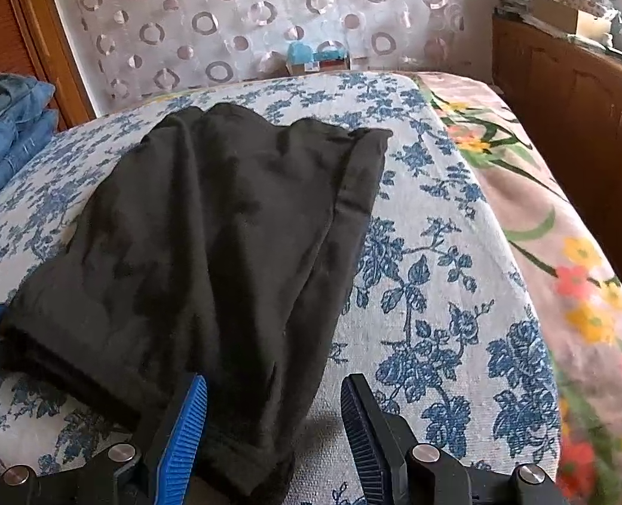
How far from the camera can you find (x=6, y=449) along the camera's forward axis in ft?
0.393

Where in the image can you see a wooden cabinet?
(605, 135)

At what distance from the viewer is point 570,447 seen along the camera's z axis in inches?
12.72

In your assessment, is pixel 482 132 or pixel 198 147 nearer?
pixel 198 147

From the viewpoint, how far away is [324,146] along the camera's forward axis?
27.1 cm

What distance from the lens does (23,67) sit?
36.07 inches

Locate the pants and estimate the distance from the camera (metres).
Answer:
(217, 241), 0.190 metres

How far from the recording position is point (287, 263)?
0.575 ft

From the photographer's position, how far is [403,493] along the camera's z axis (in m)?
0.064

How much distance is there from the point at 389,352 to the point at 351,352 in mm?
16

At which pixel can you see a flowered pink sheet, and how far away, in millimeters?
(573, 273), 513 millimeters

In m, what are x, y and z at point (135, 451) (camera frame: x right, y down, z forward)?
(-0.039, 0.044, 0.068)

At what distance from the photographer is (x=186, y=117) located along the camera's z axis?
32.4cm

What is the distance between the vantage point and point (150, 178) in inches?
9.73

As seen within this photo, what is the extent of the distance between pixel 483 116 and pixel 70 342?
1137mm

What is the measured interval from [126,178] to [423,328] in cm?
22.3

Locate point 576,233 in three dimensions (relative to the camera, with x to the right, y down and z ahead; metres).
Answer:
(0.508, -0.053, 0.582)

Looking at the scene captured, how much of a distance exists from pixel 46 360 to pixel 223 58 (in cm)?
221.6

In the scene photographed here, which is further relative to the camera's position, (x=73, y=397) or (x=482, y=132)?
(x=482, y=132)

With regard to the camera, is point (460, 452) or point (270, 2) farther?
point (270, 2)
